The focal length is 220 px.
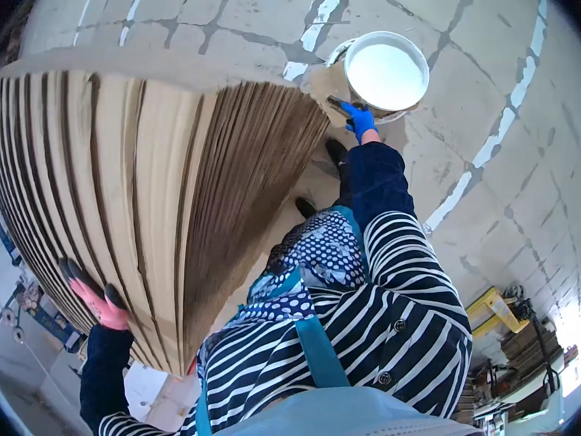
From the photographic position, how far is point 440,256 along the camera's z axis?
124.9cm

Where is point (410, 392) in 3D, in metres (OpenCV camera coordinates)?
(0.102, 0.146, 0.124)

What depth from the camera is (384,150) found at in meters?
0.402

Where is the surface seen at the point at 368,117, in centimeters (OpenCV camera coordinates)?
(20.4, -26.6, 52.2)

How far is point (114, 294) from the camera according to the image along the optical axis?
256 mm

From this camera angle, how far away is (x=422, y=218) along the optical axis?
3.730 feet

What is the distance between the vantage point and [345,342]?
19.0cm

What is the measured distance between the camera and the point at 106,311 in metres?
0.251

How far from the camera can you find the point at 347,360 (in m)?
0.170

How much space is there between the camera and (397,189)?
362mm

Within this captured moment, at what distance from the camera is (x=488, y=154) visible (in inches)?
31.45
